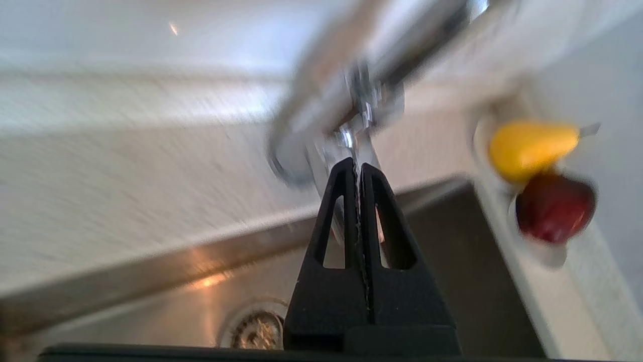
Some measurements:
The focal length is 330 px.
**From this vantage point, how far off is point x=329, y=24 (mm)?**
roughly 226mm

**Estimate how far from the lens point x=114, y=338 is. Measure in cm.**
roughly 34.9cm

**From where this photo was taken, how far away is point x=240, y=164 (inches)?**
roughly 10.0in

